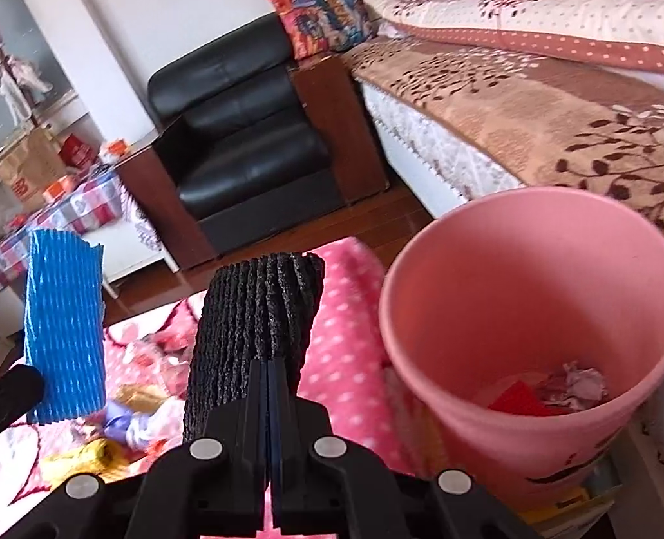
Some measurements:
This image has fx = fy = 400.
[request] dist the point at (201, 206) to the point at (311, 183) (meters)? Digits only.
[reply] 0.408
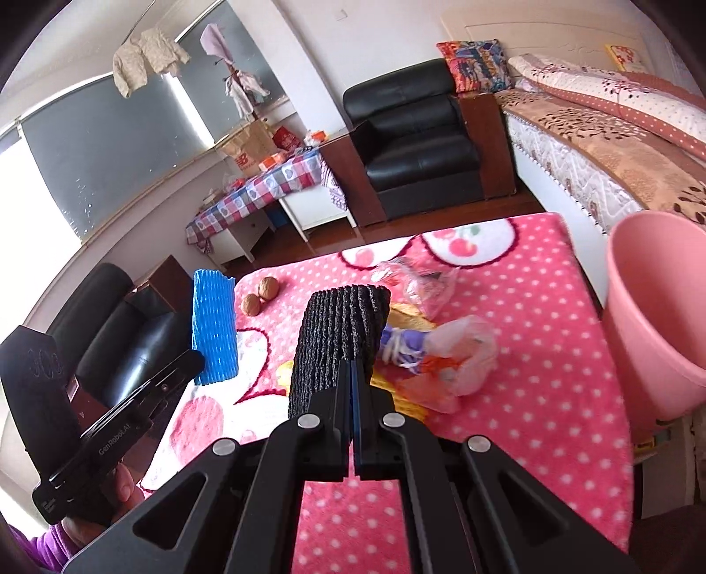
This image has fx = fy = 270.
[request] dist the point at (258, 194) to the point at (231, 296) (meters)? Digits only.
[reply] 1.528
